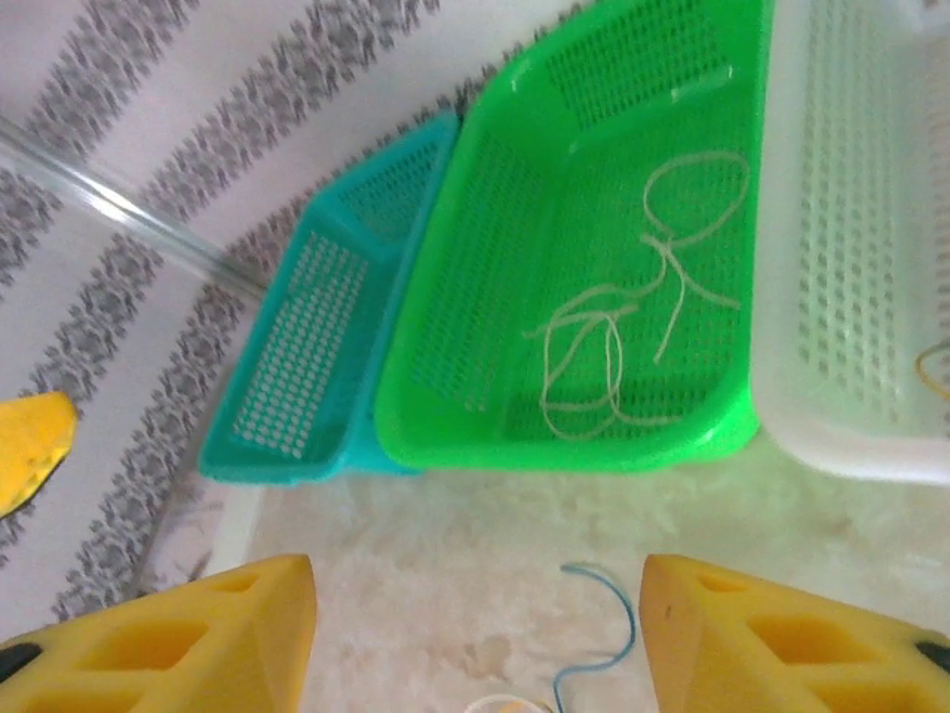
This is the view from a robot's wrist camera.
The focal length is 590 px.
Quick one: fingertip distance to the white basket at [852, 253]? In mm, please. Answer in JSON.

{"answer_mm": 264}

